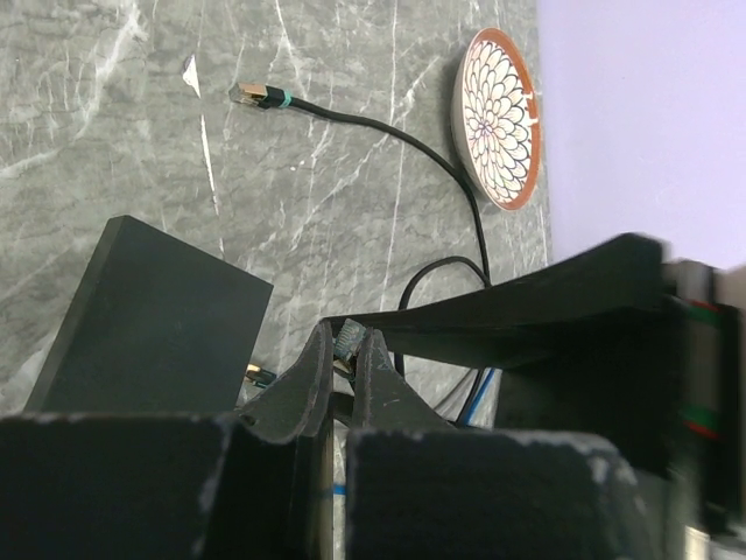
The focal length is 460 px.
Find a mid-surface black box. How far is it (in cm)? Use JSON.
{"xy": [159, 331], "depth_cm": 24.2}
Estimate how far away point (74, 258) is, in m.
0.234
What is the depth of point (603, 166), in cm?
72.0
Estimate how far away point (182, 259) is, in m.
0.251
